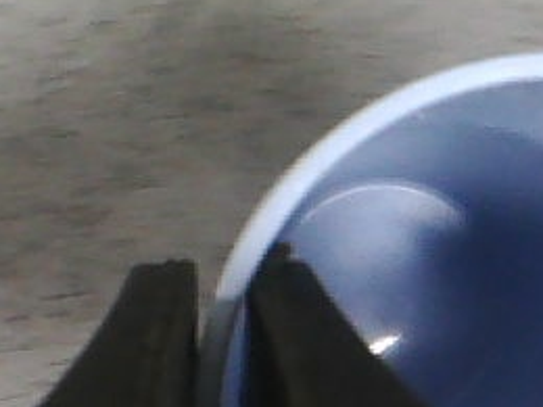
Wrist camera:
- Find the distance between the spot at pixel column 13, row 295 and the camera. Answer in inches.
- Roughly 9.2 in
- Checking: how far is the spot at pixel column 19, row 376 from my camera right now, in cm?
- Roughly 23.3 cm
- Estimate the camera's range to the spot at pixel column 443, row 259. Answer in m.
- Roughly 0.201 m
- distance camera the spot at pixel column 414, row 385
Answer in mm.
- Roughly 203 mm
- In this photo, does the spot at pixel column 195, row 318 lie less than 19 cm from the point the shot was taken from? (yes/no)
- Yes
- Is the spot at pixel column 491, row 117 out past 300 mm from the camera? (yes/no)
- No
